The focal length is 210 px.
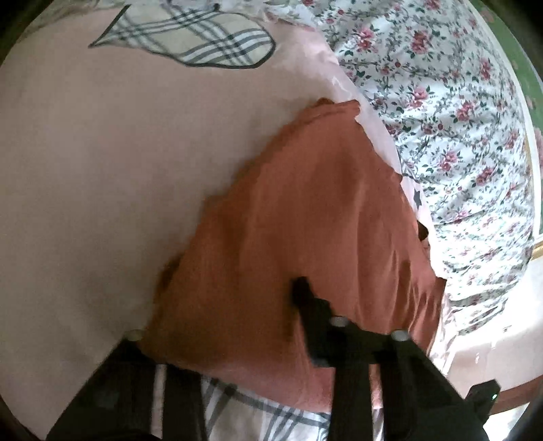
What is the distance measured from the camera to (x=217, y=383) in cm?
9.9

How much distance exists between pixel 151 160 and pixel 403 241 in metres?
0.290

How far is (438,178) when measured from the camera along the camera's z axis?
341 mm

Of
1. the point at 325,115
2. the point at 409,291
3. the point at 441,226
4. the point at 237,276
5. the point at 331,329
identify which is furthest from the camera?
the point at 441,226

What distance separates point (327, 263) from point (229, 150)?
0.108m

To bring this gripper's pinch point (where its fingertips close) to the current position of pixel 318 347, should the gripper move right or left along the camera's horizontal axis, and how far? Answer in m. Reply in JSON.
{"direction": "right", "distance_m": 0.020}

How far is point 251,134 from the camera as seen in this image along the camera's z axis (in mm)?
157

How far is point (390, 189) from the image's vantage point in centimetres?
23.9

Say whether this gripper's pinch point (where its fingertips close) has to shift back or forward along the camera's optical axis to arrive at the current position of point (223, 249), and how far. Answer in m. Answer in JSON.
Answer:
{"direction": "back", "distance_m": 0.025}

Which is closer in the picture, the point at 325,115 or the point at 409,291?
the point at 325,115

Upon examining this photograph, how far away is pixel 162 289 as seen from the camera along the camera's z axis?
0.099 meters

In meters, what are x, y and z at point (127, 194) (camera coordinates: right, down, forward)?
(-0.077, -0.018, 0.097)

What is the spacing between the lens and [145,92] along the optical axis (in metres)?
0.108

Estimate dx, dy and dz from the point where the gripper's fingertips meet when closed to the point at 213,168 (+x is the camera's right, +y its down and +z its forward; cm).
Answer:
(-3.5, -7.4, 0.2)

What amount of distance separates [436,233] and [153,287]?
0.609 meters

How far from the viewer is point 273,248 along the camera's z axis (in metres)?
0.122

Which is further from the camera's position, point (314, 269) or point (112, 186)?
point (314, 269)

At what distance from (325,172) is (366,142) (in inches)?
4.49

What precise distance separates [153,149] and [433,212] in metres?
0.565

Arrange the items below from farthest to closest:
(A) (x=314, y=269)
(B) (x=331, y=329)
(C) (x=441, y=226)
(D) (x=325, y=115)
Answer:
(C) (x=441, y=226), (D) (x=325, y=115), (A) (x=314, y=269), (B) (x=331, y=329)

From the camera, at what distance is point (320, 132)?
17.4 cm

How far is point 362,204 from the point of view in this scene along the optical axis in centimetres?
19.6

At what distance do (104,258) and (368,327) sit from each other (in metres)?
0.225

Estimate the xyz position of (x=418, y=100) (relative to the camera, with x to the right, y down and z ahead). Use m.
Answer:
(0.283, -0.239, 0.263)

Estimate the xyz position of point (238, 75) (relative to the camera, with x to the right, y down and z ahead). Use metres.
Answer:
(-0.028, -0.145, 0.161)

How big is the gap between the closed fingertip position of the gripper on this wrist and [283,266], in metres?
0.018
